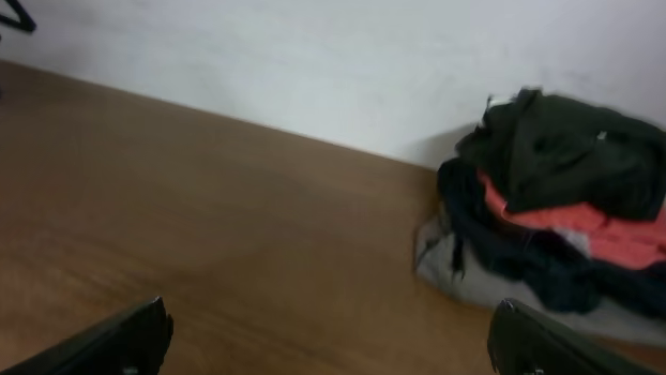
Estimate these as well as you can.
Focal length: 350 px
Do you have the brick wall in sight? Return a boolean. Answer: False
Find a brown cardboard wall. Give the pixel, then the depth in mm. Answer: Not in this picture
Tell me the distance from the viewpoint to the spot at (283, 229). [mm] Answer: 402
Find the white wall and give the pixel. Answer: (311, 60)
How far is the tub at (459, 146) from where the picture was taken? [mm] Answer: No tub in this image
